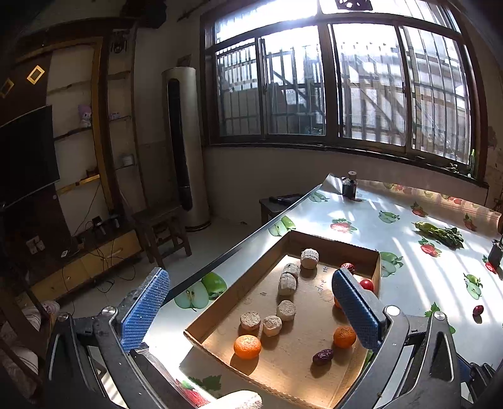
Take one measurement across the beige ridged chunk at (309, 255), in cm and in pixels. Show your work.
Physical span ≈ 3.9 cm
Edges: (309, 248), (309, 269)
Span in pixels = 269 - 248 = 21 px
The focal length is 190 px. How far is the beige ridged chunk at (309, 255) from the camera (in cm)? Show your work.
Distance = focal length × physical span / span in pixels = 190 × 3.9 / 21 = 35.3 cm
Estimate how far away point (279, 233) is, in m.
0.45
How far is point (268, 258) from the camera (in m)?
0.36
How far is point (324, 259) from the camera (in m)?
0.37
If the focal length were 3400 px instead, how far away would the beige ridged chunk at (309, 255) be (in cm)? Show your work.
Distance = focal length × physical span / span in pixels = 3400 × 3.9 / 21 = 631.4 cm
